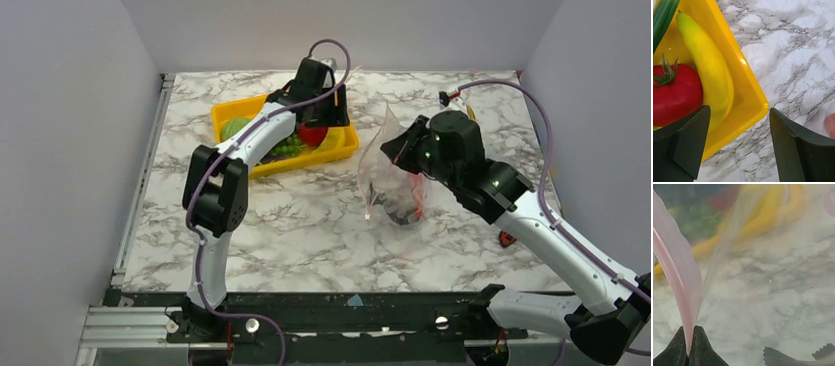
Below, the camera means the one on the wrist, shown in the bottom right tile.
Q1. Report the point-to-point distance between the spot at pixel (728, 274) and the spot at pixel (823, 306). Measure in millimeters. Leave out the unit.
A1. 144

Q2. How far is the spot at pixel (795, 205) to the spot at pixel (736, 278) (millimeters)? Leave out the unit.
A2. 134

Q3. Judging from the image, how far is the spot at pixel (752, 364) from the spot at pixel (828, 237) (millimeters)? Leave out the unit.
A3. 209

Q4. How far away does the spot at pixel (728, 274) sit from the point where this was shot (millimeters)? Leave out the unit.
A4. 441

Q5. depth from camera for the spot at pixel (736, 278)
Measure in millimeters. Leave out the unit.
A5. 443

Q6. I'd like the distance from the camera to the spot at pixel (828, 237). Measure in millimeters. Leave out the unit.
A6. 399

